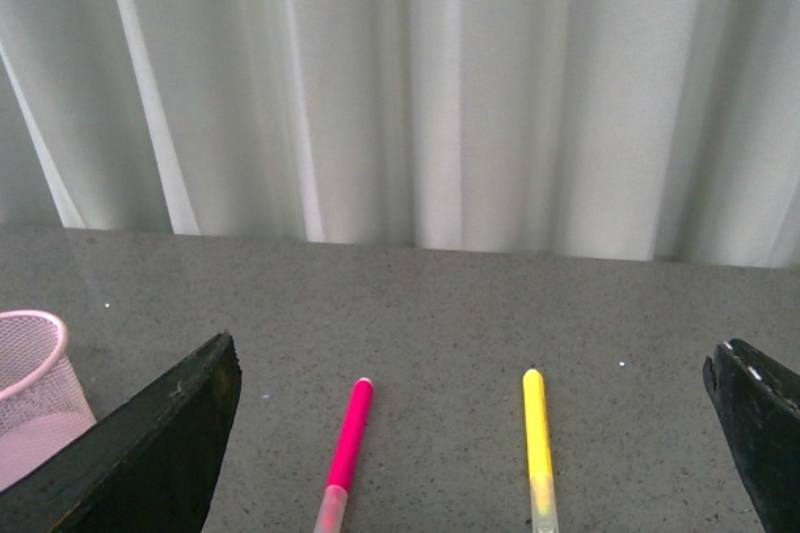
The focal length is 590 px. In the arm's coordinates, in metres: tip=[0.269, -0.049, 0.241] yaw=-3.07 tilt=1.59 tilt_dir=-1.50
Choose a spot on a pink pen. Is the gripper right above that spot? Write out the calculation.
Pink pen: pixel (345, 448)
Spot straight below the gripper: below the image
Offset right in the image ≈ -0.077 m
Offset up in the image ≈ 0.222 m
Image right, in the arm's axes = (cos(yaw), sin(yaw)) = (cos(-3.07), sin(-3.07)) = (-0.997, -0.072)
Image up, in the arm's axes = (-sin(yaw), cos(yaw)) = (0.072, -0.997)
Move = offset right * image right + offset up * image up = -0.077 * (-0.997, -0.072) + 0.222 * (0.072, -0.997) = (0.093, -0.216) m
Goal = tip + move = (0.269, -0.049) + (0.093, -0.216) = (0.362, -0.265) m
Distance to move = sqrt(0.093^2 + (-0.216)^2) = 0.235 m
Lined up (within 0.02 m)? 0.235 >= 0.02, so no
